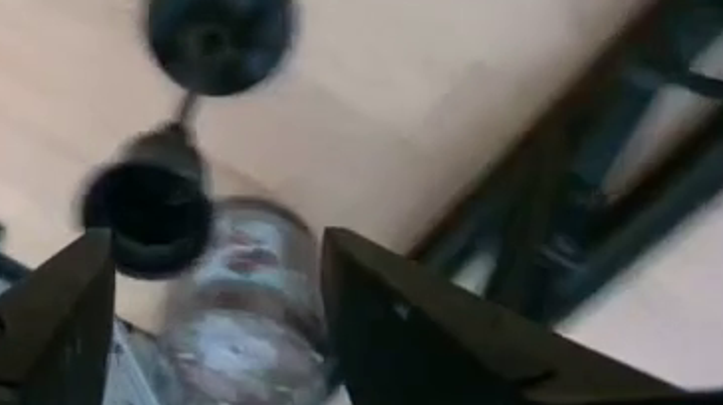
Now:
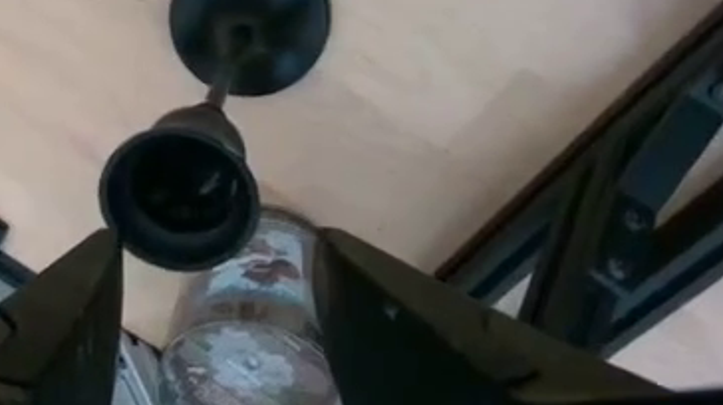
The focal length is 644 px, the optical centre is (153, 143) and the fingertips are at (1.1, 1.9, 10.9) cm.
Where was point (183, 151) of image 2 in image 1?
[148, 173]
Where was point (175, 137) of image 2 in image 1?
[140, 168]
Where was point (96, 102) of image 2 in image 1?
[79, 108]
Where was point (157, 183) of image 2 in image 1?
[128, 204]
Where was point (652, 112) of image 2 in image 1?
[595, 98]
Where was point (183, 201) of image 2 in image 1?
[153, 217]
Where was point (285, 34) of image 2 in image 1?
[251, 36]
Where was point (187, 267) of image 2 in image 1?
[159, 274]
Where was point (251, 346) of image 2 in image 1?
[236, 332]
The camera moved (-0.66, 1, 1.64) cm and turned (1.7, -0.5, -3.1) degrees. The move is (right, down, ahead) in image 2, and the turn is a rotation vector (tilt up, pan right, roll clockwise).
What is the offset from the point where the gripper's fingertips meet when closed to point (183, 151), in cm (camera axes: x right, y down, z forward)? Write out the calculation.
Match in image 1: (148, 173)
Lens distortion: small
With the camera's turn undone = (148, 173) rotated by (-1.7, 0.5, 3.1) degrees = (151, 192)
Parallax in y = 192 − 151 = 41 px
Pixels from centre = 192 − 143 = 49 px
Depth = (focal length × move down − pixels from centre × move ahead) / parallax = (644 × 1 − 49 × 1.64) / 41 = (644 − 80.36) / 41 = 563.64 / 41 = 13.7 cm
Right of the camera = (x − centre x) × depth / focal length = (183 − 153) × 13.7 / 644 = 0.6 cm
Down from the camera = (y − centre y) × depth / focal length = (151 − 143) × 13.7 / 644 = 0.2 cm
From the fingertips = (right, down, depth) − fingertips = (0.6, 0.2, 13.7) − (1.1, 1.9, 10.9) = (-0.5, -1.7, 2.8) cm
If I closed now, would that point be between the fingertips? no
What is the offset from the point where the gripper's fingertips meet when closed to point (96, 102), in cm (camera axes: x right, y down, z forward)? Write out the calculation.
Match in image 1: (79, 108)
Lens distortion: small
With the camera's turn undone = (79, 108) rotated by (-1.7, 0.5, 3.1) degrees = (86, 123)
Parallax in y = 123 − 102 = 21 px
Pixels from centre = 123 − 143 = -20 px
Depth = (focal length × move down − pixels from centre × move ahead) / parallax = (644 × 1 − (-20) × 1.64) / 21 = (644 − (-32.8)) / 21 = 676.8 / 21 = 32.2 cm
Right of the camera = (x − centre x) × depth / focal length = (96 − 153) × 32.2 / 644 = -2.9 cm
Down from the camera = (y − centre y) × depth / focal length = (102 − 143) × 32.2 / 644 = -2.1 cm
From the fingertips = (right, down, depth) − fingertips = (-2.9, -2.1, 32.2) − (1.1, 1.9, 10.9) = (-4.0, -4.0, 21.3) cm
If I closed now, would that point be between the fingertips? no
